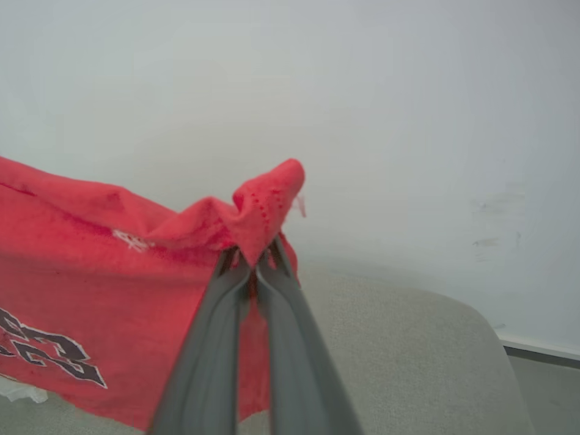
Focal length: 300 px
Camera distance of pixel (90, 44)? Give it in centimetres.
56.7
Need depth of pixel (489, 217) from the camera. Give it in centimetres.
66.1
Please determine how far apart pixel (489, 217) and pixel (109, 57) are. Give it in centimetres.
86.4
Estimate the distance between the camera and pixel (109, 57). Give it in centimetres.
57.9
Determine whether pixel (385, 168) or pixel (533, 55) is closer to the camera.
pixel (533, 55)
Work out how far pixel (368, 401) is from the camera's viewpoint. Give it in centimetres.
41.2
Find the depth of pixel (370, 145). Give it in centimetres.
60.8
